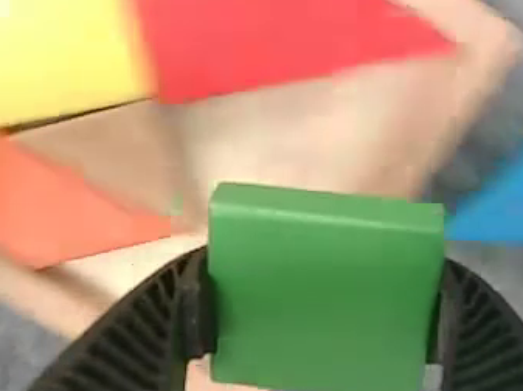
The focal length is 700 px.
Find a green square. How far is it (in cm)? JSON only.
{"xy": [326, 278], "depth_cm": 11.5}
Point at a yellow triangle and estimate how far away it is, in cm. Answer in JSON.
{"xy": [22, 33], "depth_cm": 15.7}
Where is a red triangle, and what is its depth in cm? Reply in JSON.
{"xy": [242, 6], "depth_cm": 15.6}
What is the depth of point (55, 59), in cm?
15.9
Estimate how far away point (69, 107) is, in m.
0.162
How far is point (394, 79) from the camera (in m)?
0.170
